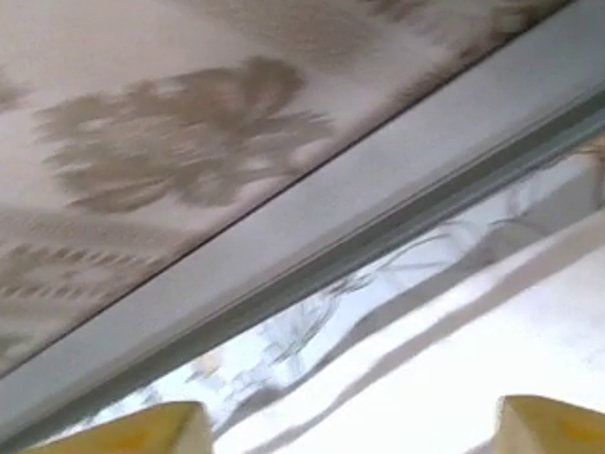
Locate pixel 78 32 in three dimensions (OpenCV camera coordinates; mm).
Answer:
(-38, -33, 125)

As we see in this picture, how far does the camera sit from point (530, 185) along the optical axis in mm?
142

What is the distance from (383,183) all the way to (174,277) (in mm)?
80

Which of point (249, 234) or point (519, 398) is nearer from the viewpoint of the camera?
point (519, 398)

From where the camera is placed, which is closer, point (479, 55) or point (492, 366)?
point (492, 366)

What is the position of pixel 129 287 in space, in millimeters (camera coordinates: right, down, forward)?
(-55, 19, 240)

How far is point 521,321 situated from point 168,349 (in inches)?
3.98

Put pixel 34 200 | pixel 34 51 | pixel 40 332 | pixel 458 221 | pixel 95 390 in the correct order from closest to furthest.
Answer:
pixel 34 51 < pixel 458 221 < pixel 34 200 < pixel 95 390 < pixel 40 332

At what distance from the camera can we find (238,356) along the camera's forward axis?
18.6cm

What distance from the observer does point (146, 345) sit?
0.21 m

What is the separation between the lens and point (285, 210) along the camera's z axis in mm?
194

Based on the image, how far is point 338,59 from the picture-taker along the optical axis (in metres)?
0.15

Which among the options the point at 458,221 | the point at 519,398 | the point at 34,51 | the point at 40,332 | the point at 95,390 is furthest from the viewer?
the point at 40,332

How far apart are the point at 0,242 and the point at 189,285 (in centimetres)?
5.0

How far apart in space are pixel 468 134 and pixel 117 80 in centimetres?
7.2

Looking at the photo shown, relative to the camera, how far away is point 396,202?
0.16m

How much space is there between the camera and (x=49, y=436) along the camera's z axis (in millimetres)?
234

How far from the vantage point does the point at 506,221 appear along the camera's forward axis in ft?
0.47

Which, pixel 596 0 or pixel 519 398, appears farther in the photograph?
pixel 596 0

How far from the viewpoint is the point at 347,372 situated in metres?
0.17

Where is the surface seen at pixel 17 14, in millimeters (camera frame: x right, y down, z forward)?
(-45, -34, 117)

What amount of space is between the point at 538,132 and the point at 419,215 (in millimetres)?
31

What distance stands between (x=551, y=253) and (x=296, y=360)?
0.215ft
